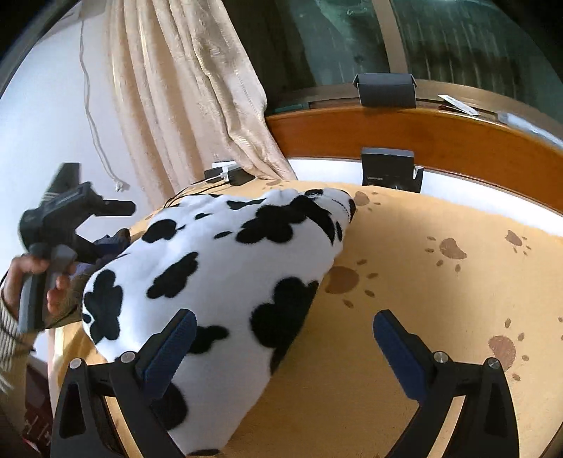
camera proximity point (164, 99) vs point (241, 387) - Point (241, 387).
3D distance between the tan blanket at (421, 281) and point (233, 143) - 49.4 cm.
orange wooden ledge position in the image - (456, 137)
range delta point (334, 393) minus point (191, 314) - 3.6 cm.
